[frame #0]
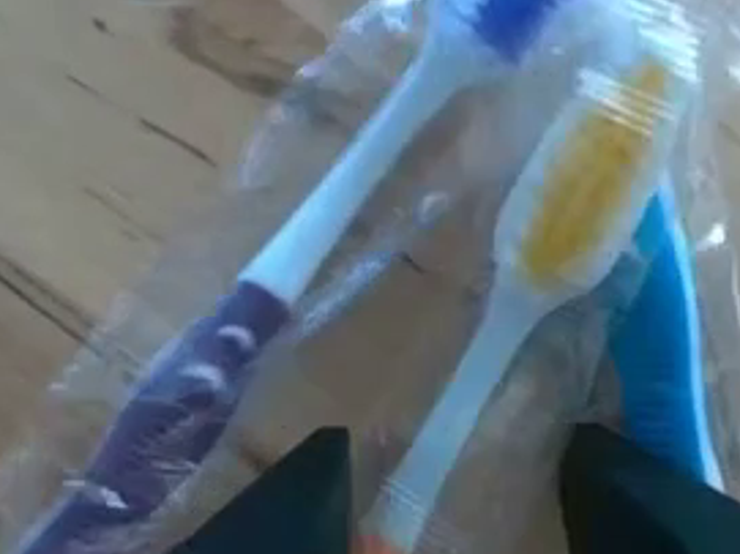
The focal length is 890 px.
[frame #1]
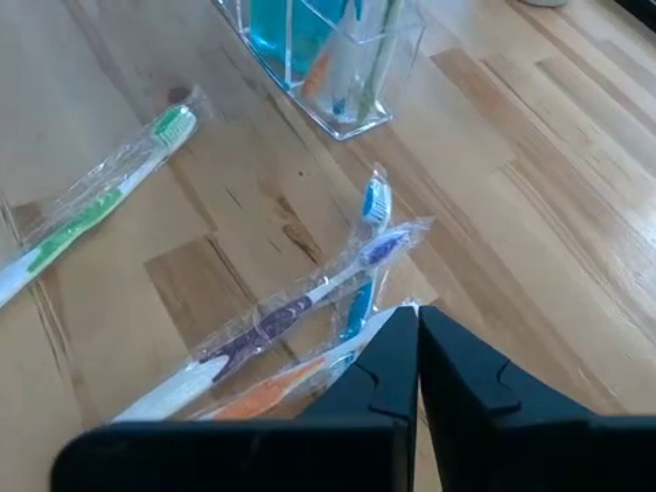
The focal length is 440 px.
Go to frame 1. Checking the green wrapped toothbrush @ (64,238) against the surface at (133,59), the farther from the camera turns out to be the surface at (133,59).
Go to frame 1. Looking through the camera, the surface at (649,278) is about 269 mm away.
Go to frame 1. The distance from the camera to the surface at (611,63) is 388 mm.
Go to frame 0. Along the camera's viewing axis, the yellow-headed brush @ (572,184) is 91 mm out.
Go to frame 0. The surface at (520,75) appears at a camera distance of 99 mm.
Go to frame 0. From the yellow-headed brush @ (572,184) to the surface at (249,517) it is 46 mm.
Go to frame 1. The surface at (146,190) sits 263 mm from the camera.
